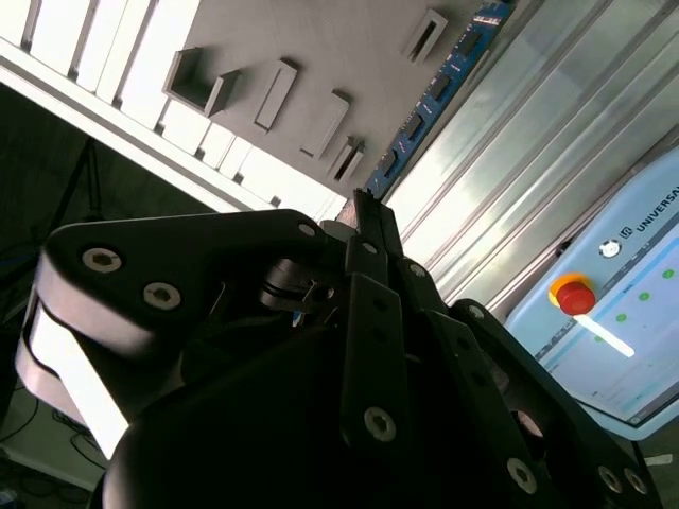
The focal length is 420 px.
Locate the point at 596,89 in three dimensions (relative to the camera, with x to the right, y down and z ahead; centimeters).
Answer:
(20.3, -12.8, 32.6)

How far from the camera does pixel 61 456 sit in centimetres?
174.8

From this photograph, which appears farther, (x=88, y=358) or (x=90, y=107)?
(x=90, y=107)

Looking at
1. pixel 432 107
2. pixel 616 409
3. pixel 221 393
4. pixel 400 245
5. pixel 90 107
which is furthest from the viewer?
pixel 616 409

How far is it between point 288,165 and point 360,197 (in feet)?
0.748

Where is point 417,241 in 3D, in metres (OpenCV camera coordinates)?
(0.075, -0.010, 0.399)

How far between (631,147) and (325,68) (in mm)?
261

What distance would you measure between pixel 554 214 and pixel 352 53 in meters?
0.226

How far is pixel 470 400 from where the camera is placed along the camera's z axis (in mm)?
78

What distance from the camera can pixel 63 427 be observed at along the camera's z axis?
5.442 feet

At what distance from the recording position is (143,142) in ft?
1.227

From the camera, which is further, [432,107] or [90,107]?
[90,107]

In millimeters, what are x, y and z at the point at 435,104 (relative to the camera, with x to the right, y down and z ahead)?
(38, -58, 164)

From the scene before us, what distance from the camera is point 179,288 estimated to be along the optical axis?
0.074 m

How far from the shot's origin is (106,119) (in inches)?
14.41

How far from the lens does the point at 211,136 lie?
1.194ft

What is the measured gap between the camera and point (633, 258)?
0.357 m

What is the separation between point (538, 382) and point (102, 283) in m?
0.098

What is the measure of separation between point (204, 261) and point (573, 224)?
383 millimetres

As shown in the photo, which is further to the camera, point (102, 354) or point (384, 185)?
point (384, 185)

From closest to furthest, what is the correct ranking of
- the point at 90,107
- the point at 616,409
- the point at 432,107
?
the point at 432,107 < the point at 90,107 < the point at 616,409

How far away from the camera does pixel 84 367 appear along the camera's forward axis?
0.068 m

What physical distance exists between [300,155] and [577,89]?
0.227 metres
